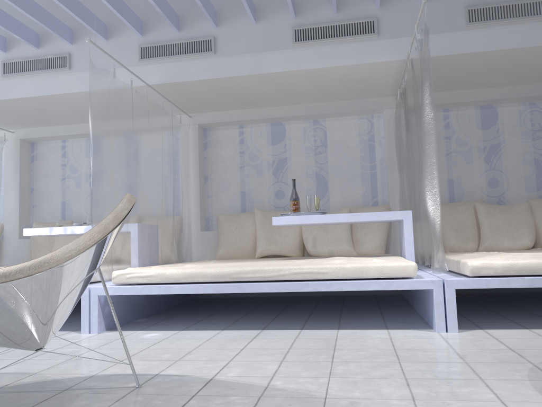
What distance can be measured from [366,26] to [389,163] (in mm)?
1439

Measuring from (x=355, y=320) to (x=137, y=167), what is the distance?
2.10m

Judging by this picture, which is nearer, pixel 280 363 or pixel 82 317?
pixel 280 363

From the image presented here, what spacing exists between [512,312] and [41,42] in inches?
183

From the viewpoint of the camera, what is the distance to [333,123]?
5.11 meters

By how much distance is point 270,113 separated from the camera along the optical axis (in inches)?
198

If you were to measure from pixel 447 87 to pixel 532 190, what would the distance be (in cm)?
135

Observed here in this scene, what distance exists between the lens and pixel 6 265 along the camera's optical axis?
5.44m

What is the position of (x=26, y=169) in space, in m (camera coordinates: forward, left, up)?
(5.63, 2.94, 0.41)

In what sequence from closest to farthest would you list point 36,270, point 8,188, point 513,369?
1. point 36,270
2. point 513,369
3. point 8,188

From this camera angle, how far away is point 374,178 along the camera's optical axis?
4.98 meters

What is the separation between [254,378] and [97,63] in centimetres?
350

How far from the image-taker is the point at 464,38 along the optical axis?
376 cm

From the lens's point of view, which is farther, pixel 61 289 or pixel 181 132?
pixel 181 132

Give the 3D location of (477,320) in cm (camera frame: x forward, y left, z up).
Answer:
(300, -132, -75)

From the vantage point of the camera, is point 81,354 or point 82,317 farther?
point 82,317

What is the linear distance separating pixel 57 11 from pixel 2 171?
2335 mm

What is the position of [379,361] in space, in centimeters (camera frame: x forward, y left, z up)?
(209, -48, -70)

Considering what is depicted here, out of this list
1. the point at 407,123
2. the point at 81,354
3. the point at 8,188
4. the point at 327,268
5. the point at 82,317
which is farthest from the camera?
the point at 8,188

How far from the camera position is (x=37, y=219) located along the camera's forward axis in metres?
5.64

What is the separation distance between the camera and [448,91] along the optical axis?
15.5 ft

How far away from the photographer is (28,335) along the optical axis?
1.50 m

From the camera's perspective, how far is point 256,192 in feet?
17.0
